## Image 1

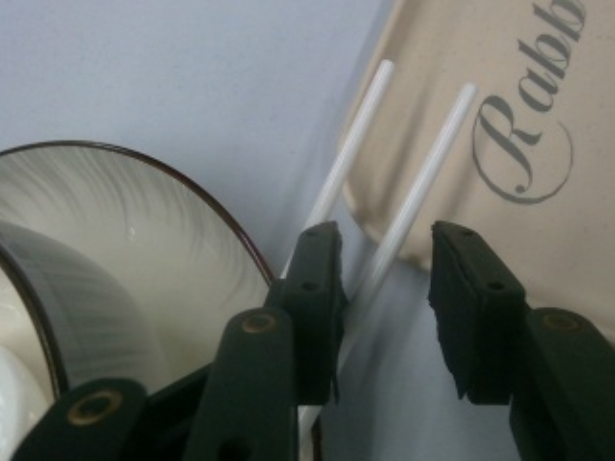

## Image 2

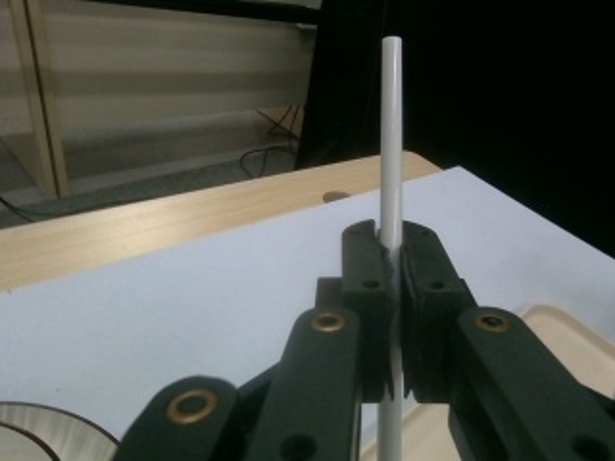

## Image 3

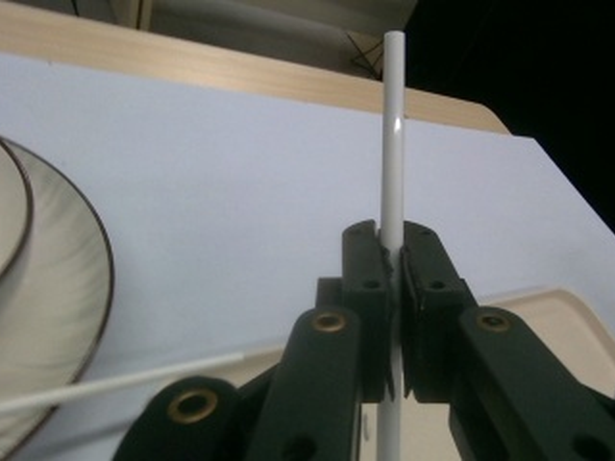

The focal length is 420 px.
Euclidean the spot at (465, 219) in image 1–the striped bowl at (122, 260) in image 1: 119 millimeters
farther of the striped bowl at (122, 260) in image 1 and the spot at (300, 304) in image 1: The striped bowl at (122, 260) in image 1
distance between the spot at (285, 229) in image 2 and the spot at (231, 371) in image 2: 176 millimeters
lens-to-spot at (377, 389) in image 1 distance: 130 millimeters
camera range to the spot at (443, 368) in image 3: 75 millimeters
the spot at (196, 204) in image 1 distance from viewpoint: 125 millimeters
